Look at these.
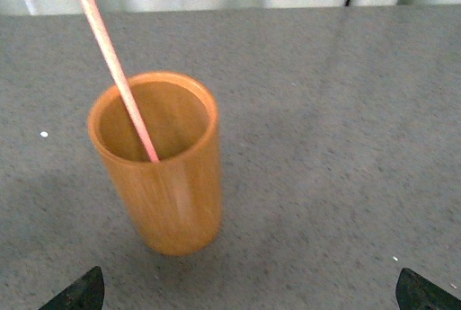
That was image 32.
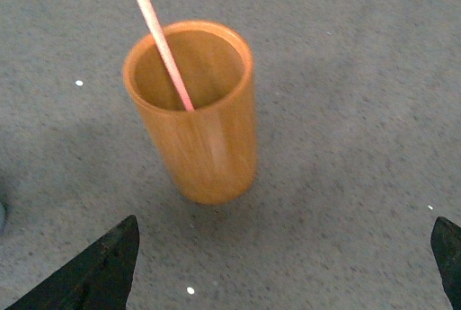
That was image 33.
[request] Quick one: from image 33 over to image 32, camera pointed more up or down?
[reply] Up.
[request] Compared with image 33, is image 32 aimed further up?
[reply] Yes.
